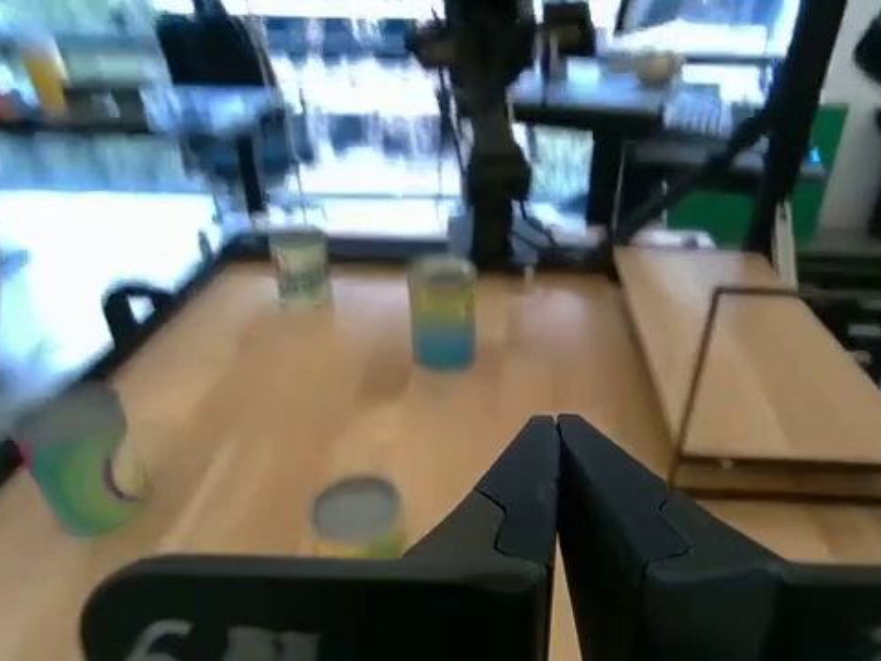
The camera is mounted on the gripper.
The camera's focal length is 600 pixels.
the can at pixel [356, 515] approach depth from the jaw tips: 0.240 m.
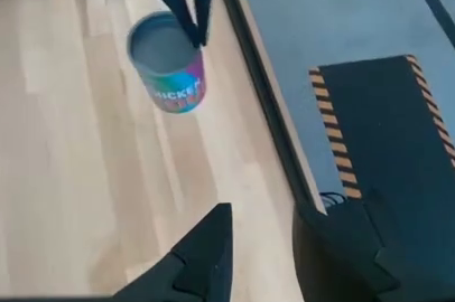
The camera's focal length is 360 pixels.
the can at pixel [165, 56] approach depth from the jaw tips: 0.235 m.
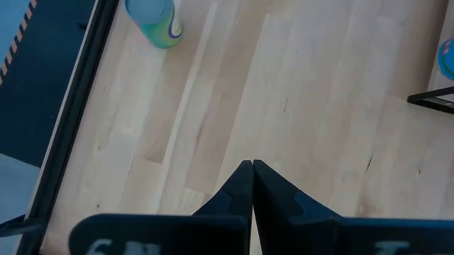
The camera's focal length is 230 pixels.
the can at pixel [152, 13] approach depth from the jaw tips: 0.239 m.
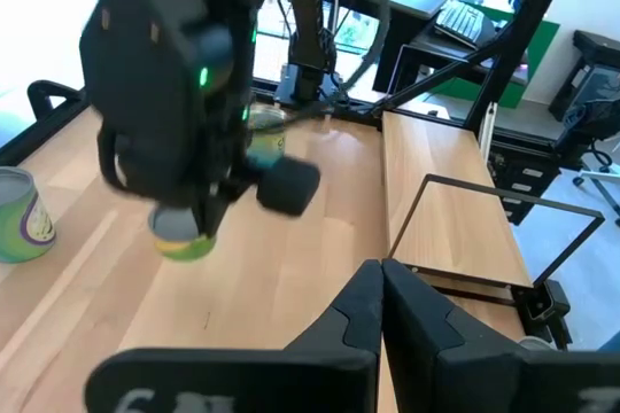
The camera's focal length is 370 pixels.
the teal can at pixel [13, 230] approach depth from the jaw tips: 0.253 m.
